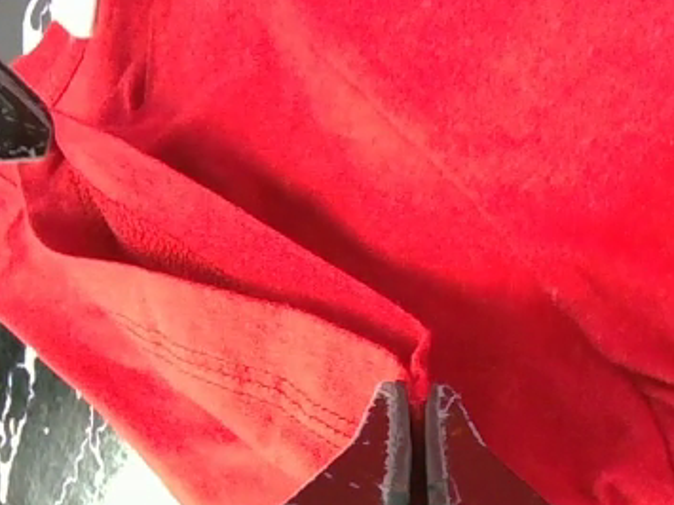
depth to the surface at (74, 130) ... 9 inches
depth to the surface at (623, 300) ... 6 inches
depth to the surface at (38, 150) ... 9 inches
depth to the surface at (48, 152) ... 9 inches
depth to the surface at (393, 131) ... 8 inches
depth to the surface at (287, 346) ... 7 inches
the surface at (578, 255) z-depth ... 7 inches
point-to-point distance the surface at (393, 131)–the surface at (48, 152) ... 4 inches
